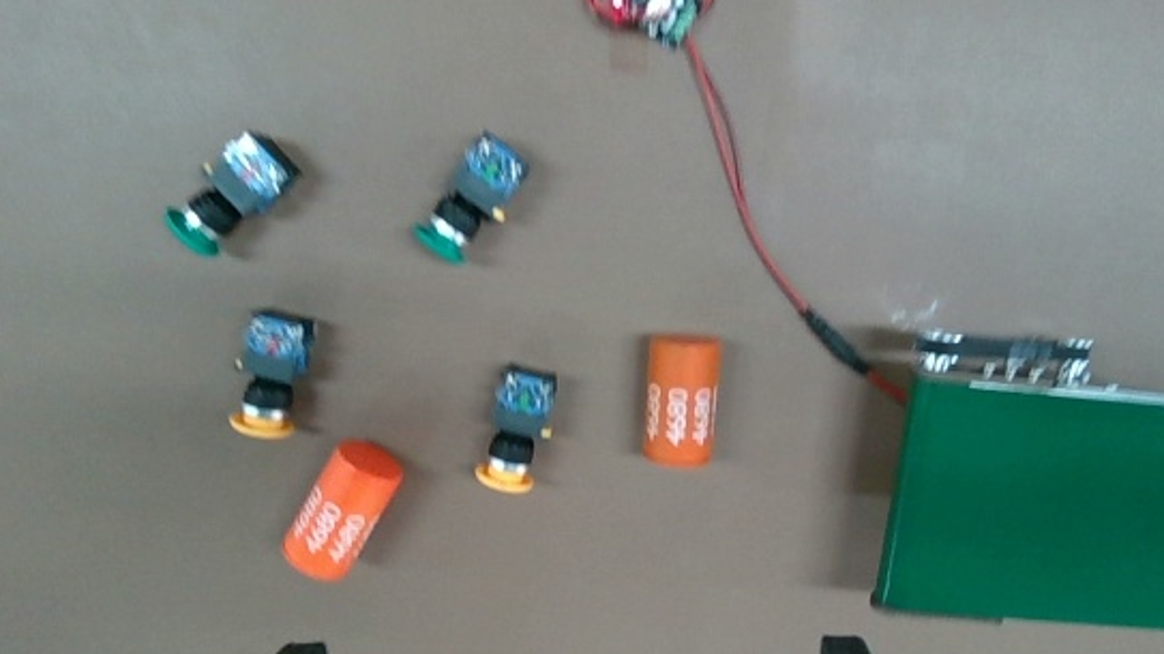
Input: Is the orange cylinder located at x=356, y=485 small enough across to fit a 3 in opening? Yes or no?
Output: yes
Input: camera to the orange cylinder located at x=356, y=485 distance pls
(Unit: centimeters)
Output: 52.0 cm
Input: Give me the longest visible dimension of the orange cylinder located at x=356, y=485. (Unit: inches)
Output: 3.6 in
